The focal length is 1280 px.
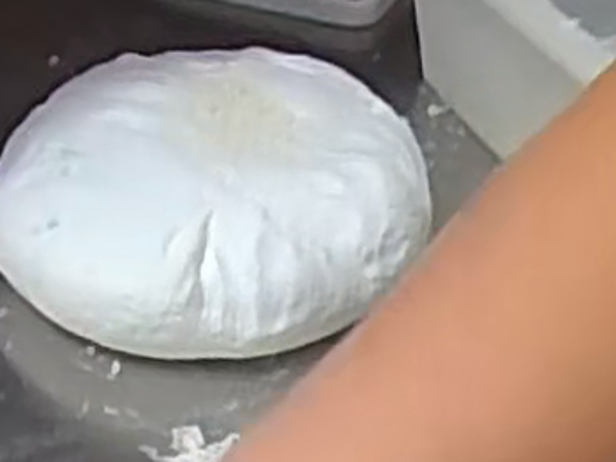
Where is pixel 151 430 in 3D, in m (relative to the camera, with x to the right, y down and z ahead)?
(-0.074, 0.095, 0.605)

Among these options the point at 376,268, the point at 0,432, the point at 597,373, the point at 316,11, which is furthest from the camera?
the point at 316,11

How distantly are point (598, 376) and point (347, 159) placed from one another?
0.395 metres

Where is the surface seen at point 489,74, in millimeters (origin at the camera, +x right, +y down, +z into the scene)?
(118, -103, 854)

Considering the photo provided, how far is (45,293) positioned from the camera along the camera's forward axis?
0.631 metres

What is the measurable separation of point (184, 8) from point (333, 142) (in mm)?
356

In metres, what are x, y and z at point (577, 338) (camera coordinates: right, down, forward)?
(0.060, 0.024, 0.296)

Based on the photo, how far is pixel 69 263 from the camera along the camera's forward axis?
61.9cm

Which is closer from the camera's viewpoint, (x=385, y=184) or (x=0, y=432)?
(x=0, y=432)

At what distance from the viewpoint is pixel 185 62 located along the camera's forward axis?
763 mm

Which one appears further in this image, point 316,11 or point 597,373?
point 316,11

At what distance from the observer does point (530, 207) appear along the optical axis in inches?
12.21

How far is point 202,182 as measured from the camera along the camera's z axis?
0.655 meters

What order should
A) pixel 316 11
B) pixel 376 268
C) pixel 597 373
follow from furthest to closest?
pixel 316 11 → pixel 376 268 → pixel 597 373

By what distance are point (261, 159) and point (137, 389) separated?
0.140 meters

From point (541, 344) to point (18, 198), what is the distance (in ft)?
1.372

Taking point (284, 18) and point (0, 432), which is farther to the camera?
point (284, 18)

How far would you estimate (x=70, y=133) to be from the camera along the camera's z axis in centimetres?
69.1

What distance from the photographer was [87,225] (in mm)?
631

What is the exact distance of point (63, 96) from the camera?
2.350 feet

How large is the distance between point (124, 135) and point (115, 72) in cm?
6.9

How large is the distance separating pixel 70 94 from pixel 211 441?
231 mm

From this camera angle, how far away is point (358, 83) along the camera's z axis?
773mm
